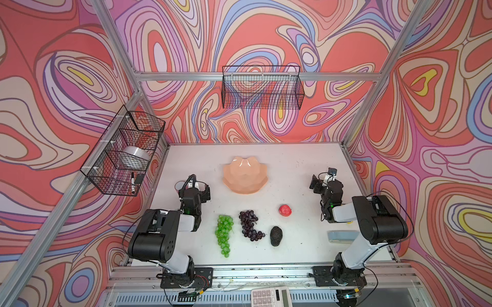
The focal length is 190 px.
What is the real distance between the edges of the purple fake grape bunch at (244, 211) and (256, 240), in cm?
13.8
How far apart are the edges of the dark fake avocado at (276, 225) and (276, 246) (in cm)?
8.8
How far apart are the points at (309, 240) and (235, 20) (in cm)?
100.6
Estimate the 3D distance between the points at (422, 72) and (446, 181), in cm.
42.7
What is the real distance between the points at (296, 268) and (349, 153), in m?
0.835
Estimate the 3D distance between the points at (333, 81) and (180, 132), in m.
0.937
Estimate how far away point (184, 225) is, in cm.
62.3
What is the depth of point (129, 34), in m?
0.791
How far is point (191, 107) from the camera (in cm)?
107.4
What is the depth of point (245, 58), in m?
0.889
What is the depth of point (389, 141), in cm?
89.0
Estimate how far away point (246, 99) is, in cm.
104.5
